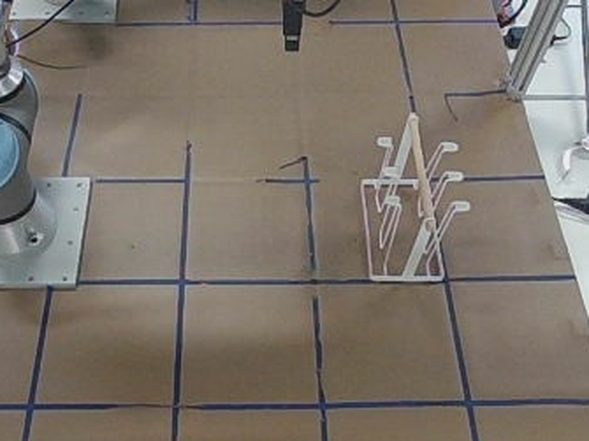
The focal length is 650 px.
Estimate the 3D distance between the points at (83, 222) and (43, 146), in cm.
23.2
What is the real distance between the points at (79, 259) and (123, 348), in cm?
20.6
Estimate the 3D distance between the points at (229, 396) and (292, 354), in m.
0.13
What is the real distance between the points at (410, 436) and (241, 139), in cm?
69.8
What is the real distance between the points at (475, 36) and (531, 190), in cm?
46.5
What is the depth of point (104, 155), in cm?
133.4
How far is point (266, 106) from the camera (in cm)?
140.2
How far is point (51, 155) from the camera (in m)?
1.34
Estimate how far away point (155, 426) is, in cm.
104.6
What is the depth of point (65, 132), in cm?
137.1
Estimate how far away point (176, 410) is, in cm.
105.8
